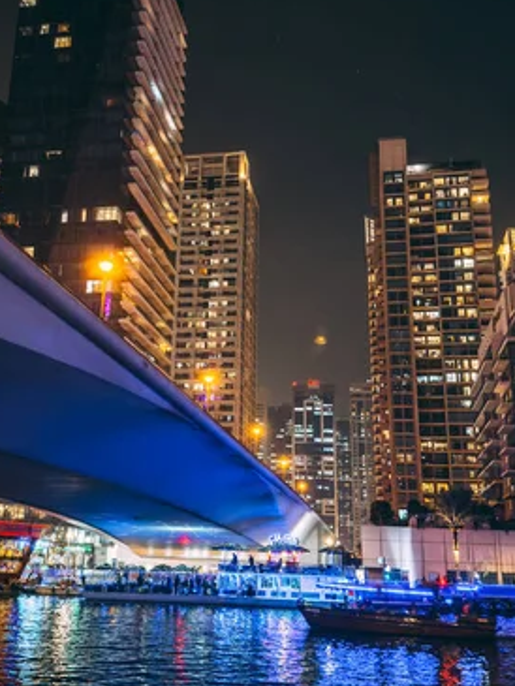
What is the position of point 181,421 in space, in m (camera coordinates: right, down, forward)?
(-3.57, 3.67, 36.39)

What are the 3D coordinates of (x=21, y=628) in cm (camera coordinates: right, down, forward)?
(-1315, 1587, 4344)

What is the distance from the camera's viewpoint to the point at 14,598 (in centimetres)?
7339

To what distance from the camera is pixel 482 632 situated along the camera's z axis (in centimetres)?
4576

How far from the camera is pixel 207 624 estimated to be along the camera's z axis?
174 ft

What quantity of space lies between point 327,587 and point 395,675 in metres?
49.9

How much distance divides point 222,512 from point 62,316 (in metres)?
51.4

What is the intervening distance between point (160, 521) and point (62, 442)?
42.2 metres

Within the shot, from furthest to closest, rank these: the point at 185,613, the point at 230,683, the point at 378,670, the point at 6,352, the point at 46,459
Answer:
the point at 185,613
the point at 46,459
the point at 378,670
the point at 230,683
the point at 6,352

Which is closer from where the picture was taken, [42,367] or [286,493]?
[42,367]

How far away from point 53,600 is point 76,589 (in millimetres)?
4420

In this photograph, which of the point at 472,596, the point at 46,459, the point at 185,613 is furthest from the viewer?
the point at 472,596

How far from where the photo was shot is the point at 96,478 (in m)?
49.7

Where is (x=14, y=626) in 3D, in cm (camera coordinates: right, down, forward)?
(-1388, 1613, 4442)

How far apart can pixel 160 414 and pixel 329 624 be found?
69.6 feet

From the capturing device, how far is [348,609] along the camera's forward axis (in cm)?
5022

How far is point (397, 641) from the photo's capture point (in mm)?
45527

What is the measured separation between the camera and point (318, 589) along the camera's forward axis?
77.7m

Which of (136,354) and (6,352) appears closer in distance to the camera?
(6,352)

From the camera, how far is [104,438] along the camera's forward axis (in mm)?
38383

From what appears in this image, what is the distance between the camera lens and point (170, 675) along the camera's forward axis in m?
29.0

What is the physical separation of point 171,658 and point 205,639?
908 cm

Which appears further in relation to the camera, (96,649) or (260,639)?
(260,639)
